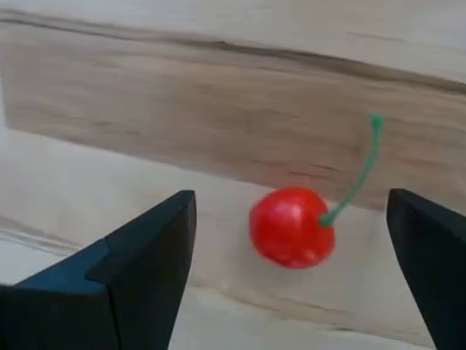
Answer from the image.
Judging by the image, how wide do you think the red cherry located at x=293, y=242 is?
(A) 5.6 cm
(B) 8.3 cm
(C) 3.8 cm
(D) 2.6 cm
(D)
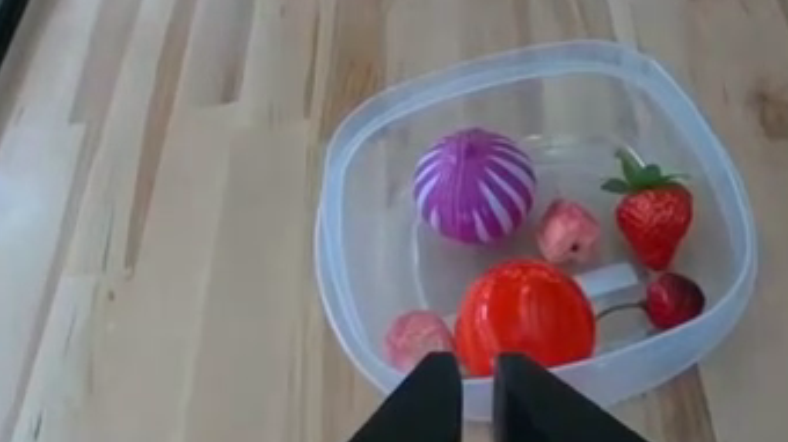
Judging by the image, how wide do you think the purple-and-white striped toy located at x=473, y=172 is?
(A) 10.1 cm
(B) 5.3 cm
(B)
